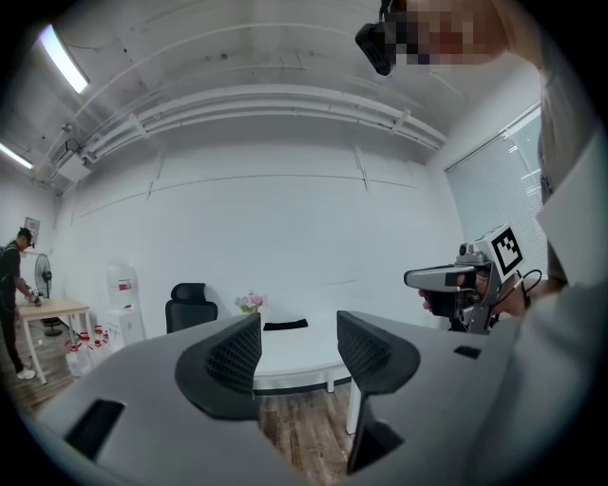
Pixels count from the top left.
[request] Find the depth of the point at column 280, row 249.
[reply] 124 cm.
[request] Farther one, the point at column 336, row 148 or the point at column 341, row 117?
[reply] The point at column 336, row 148.
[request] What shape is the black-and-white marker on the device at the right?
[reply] The marker is square.
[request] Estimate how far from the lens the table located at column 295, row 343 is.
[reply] 80 cm.
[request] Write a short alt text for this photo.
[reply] Fisheye gripper view of a white-walled room
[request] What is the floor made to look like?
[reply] Brown wood planks
